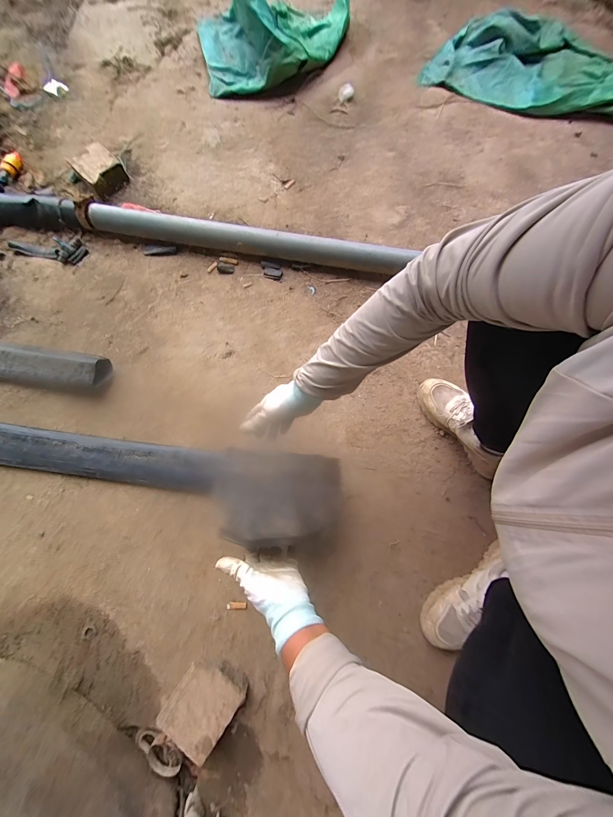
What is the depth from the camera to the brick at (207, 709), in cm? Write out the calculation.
Edges: (228, 672), (178, 749)
True span across the view: about 16.8 cm
Span in pixels = sqrt((228 - 178)^2 + (749 - 672)^2) = 92 px
Focal length: about 280 px
Distance = focal length * true span / span in pixels = 280 * 16.8 / 92 = 51.1 cm
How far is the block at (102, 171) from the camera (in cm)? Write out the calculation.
Edges: (85, 148), (120, 190)
True span across the view: about 15.9 cm
Span in pixels = sqrt((120 - 85)^2 + (190 - 148)^2) = 55 px
Distance = focal length * true span / span in pixels = 280 * 15.9 / 55 = 80.9 cm
